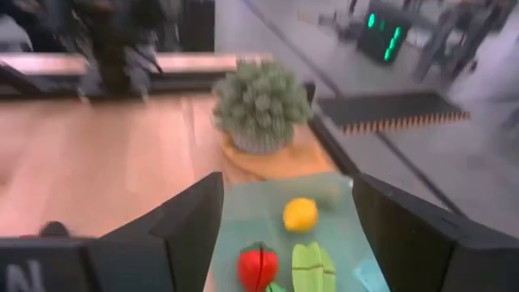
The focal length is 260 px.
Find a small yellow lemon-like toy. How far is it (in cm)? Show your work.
Pixel: (299, 214)
Endpoints: (300, 197), (300, 232)
Span in the image = 232 - 197 = 35 px
Actual span: about 4.4 cm
Depth = focal length * actual span / span in the image = 260 * 4.4 / 35 = 32.7 cm
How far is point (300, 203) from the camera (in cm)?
33.8
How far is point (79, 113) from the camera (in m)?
0.47
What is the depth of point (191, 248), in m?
0.08
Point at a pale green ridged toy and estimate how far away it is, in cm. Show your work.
Pixel: (313, 266)
Endpoints: (292, 266), (334, 266)
Span in the image = 334 - 292 = 42 px
Actual span: about 4.8 cm
Depth = focal length * actual span / span in the image = 260 * 4.8 / 42 = 29.7 cm
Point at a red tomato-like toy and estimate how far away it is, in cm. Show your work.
Pixel: (257, 268)
Endpoints: (238, 268), (277, 268)
Span in the image = 277 - 238 = 39 px
Actual span: about 4.3 cm
Depth = focal length * actual span / span in the image = 260 * 4.3 / 39 = 28.7 cm
